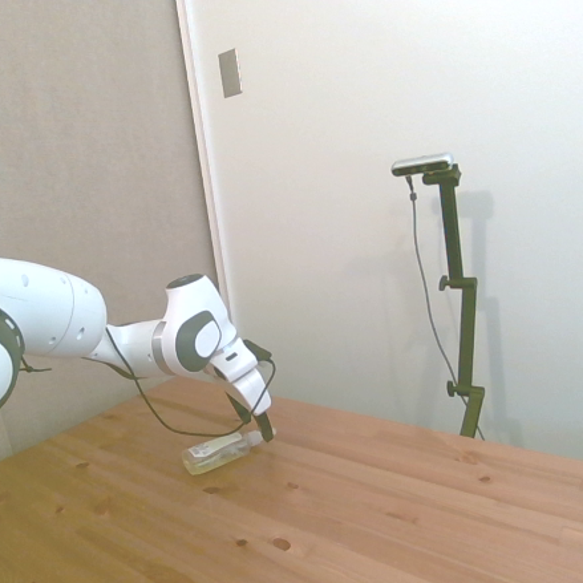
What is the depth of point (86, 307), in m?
0.631
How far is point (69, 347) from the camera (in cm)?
63.1
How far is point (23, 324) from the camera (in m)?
0.568
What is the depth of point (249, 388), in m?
0.887
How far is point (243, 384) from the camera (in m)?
0.886
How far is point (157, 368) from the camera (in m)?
0.836
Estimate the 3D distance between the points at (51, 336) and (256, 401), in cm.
39.8
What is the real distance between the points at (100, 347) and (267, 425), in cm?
35.0
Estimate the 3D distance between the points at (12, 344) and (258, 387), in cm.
46.3
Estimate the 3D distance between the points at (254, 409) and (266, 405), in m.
0.023
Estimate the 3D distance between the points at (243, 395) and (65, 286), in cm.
37.7
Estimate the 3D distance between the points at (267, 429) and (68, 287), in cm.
49.9
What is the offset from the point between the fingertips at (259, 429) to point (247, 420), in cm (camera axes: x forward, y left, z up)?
3.0, 2.4, 1.3
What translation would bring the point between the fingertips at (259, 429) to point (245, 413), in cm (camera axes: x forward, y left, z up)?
2.3, 2.9, 2.7
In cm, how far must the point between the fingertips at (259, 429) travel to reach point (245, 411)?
4.9
